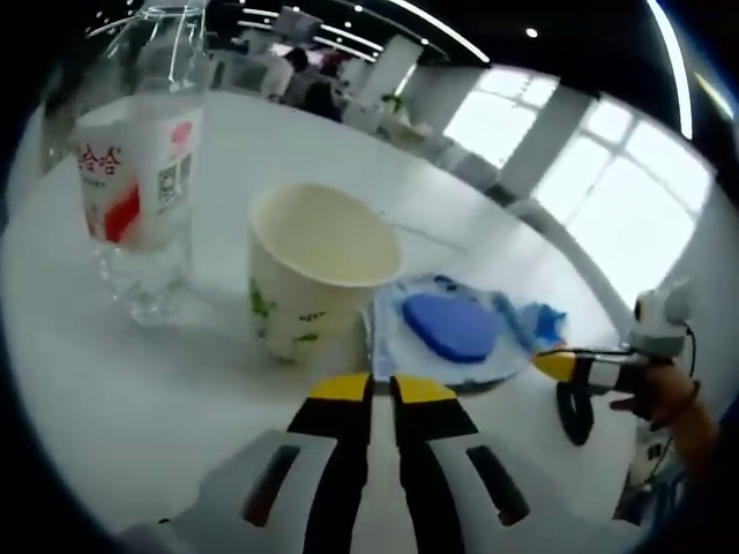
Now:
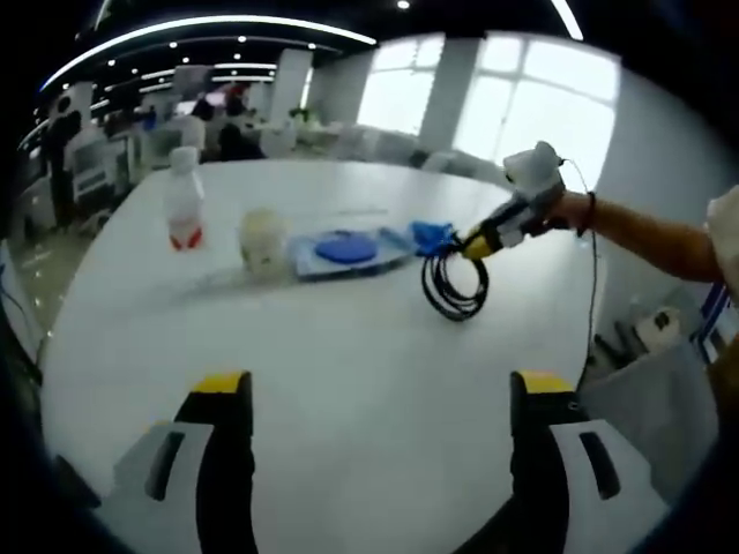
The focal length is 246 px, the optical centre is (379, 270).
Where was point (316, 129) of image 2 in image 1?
[404, 123]
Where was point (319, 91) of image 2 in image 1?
[416, 89]
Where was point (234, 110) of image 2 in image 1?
[329, 72]
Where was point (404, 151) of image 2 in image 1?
[485, 181]
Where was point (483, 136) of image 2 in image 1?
[565, 197]
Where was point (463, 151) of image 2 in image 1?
[544, 207]
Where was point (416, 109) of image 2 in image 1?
[507, 143]
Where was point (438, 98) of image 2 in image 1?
[533, 141]
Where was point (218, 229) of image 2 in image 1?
[244, 191]
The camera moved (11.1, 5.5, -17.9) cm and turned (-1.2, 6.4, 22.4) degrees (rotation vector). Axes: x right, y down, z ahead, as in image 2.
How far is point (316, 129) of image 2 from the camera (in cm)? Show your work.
Match in image 1: (404, 123)
Lens distortion: too large to triangulate
Depth ≈ 276.3 cm
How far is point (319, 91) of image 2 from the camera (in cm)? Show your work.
Match in image 1: (416, 89)
Lens distortion: too large to triangulate
Depth ≈ 476.5 cm
